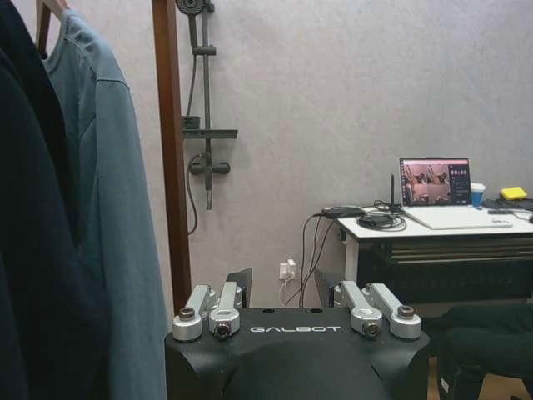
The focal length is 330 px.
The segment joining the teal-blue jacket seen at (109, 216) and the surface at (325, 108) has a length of 1.43 m.
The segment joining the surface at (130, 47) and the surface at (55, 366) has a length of 1.51 m.
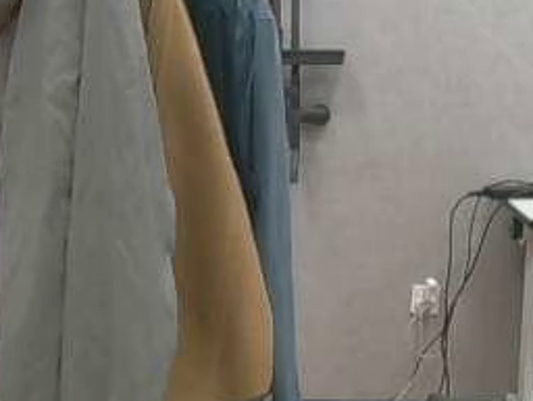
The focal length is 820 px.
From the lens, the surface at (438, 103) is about 2.35 m away.
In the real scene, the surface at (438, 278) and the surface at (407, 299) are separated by 0.11 m, point to point.
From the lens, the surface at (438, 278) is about 2.43 m away.
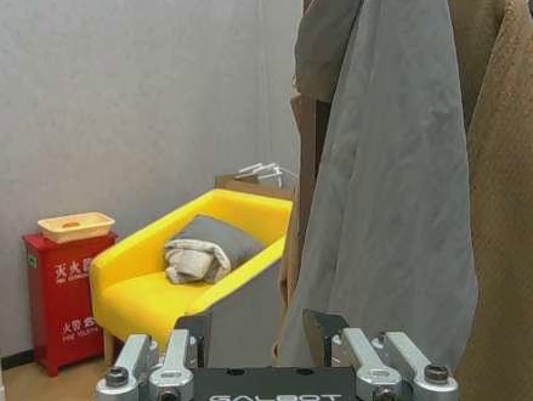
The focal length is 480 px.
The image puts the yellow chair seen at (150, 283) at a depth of 1.90 m.
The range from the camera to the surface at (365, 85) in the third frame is 0.35 m.
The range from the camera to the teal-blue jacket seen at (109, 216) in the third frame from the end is 0.33 m.
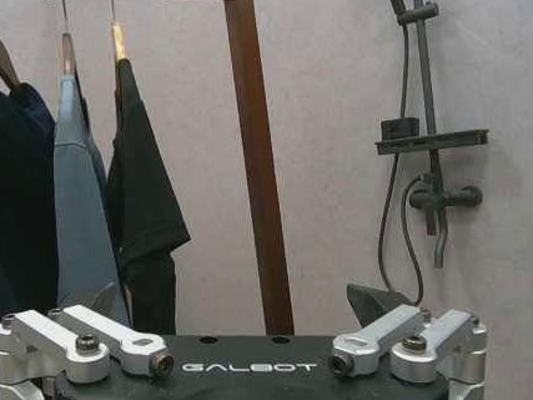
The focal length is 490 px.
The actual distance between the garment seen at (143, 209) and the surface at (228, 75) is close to 1.46 m.
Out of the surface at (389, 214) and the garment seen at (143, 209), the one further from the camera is the surface at (389, 214).
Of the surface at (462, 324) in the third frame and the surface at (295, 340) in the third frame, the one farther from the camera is the surface at (295, 340) in the third frame.
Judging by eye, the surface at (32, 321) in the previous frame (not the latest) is 1.94 m from the camera.
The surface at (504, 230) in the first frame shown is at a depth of 1.26 m.
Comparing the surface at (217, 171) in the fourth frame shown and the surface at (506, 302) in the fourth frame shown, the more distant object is the surface at (217, 171) in the fourth frame shown.
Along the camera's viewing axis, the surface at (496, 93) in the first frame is 1.66 m out.
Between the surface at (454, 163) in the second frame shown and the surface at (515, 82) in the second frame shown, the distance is 0.29 m.
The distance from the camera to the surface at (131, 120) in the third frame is 2.23 m.
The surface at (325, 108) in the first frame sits 1.60 m from the camera.
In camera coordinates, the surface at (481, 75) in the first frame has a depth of 1.63 m.
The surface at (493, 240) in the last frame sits 1.43 m from the camera.
